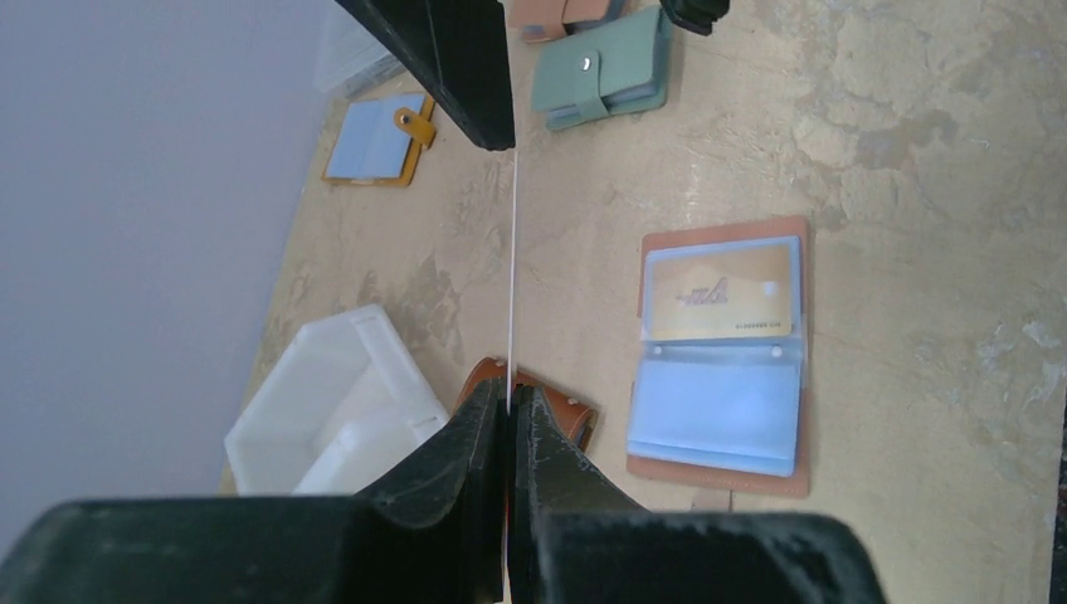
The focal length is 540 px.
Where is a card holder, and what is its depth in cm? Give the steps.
Pixel: (602, 72)
Opposite edges: (534, 84), (668, 54)
Size in pixels = √((668 - 534)² + (84 - 54)²) = 137 px
True size ≈ 10.6 cm
Distance from the camera = focal length · true size / size in pixels = 540 · 10.6 / 137 = 41.8 cm
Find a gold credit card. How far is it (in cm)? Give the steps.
Pixel: (720, 296)
Opposite edges: (650, 297), (791, 289)
Size in pixels = √((791 - 650)² + (297 - 289)²) = 141 px
True size ≈ 8.5 cm
Distance from the camera = focal length · true size / size in pixels = 540 · 8.5 / 141 = 32.6 cm
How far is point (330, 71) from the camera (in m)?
0.633
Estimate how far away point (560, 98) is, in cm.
42.1
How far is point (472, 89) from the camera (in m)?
0.183
